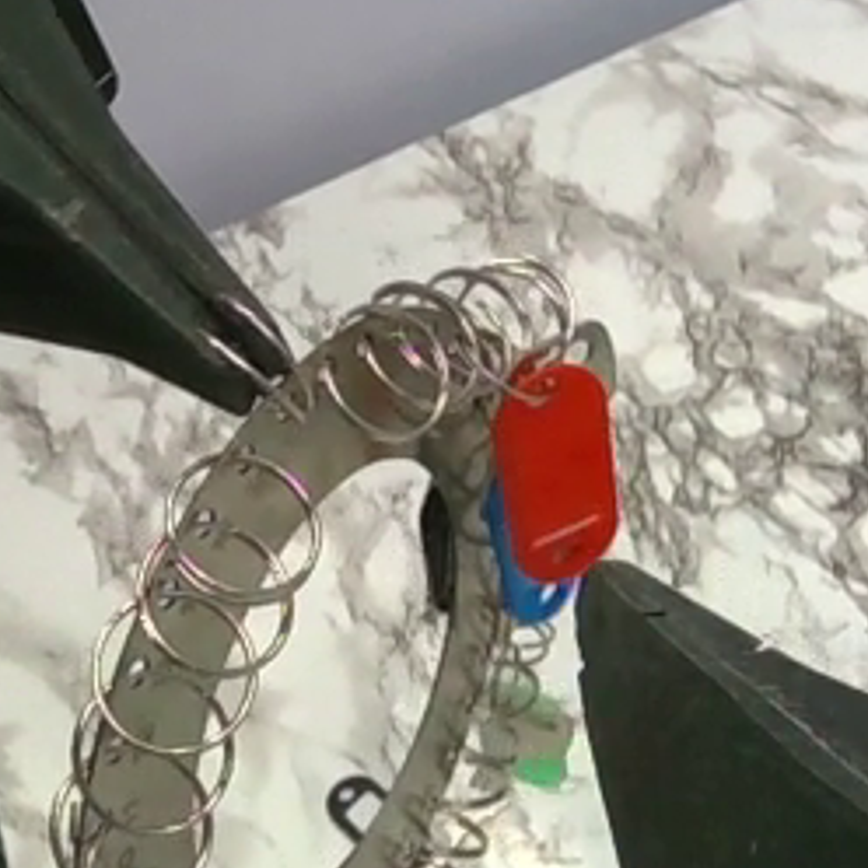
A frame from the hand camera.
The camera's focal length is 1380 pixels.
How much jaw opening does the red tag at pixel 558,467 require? approximately 1.7 cm
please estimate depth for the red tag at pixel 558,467 approximately 20.3 cm
